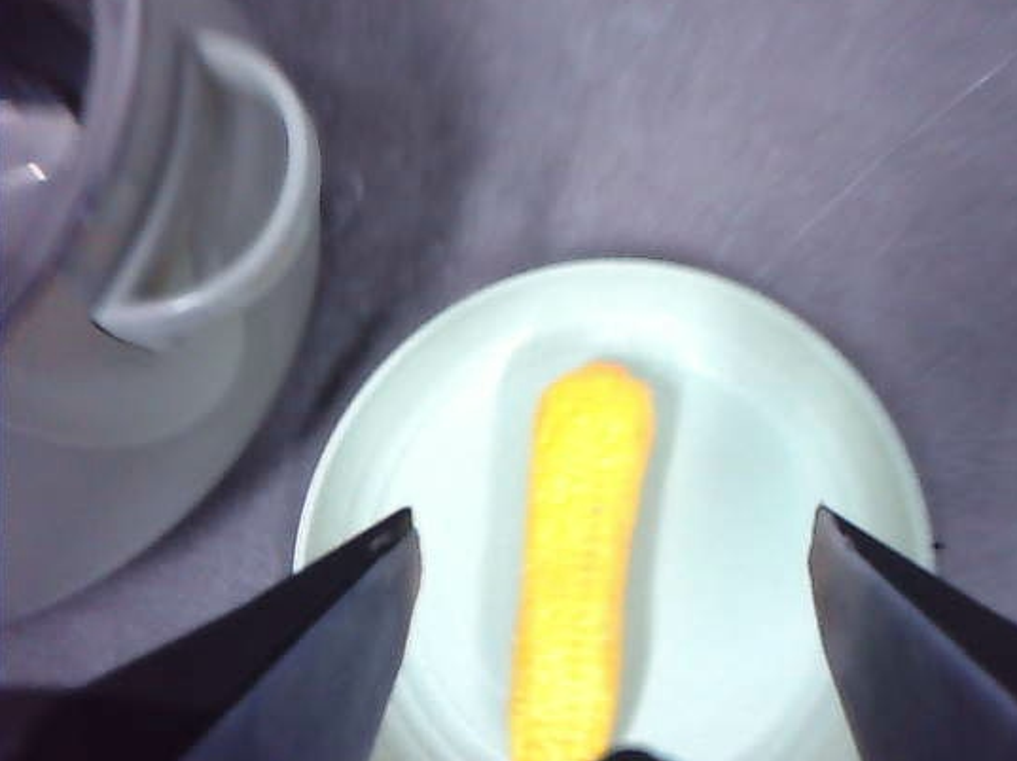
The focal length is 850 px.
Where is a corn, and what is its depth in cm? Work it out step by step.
Location: (595, 413)
Edge pixels: (524, 580), (623, 594)
Size in pixels = √((623 − 524)² + (594 − 580)²) = 100 px
Actual size ≈ 3.0 cm
Distance from the camera = focal length × actual size ÷ size in pixels = 850 × 3.0 ÷ 100 = 25.5 cm
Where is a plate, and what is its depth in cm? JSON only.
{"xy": [773, 428], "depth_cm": 29.7}
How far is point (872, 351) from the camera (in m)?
0.312
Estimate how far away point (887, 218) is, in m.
0.325
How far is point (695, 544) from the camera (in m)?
0.291
